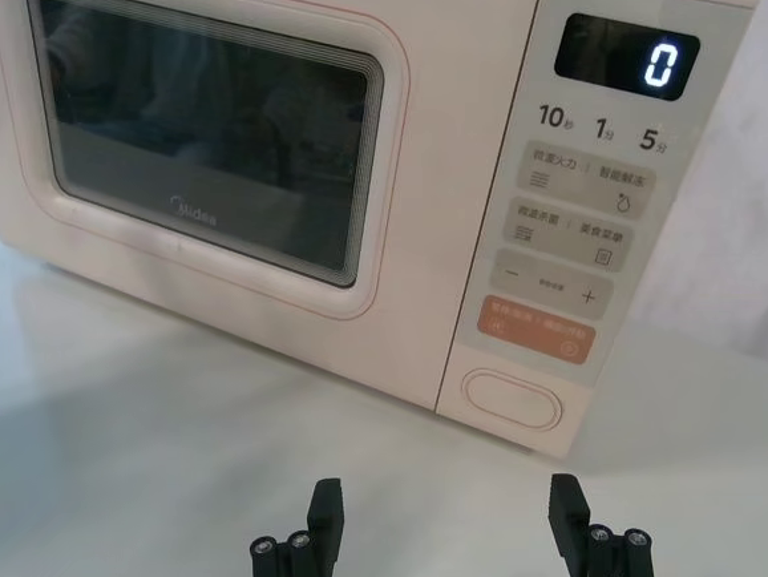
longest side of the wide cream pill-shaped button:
0.06 meters
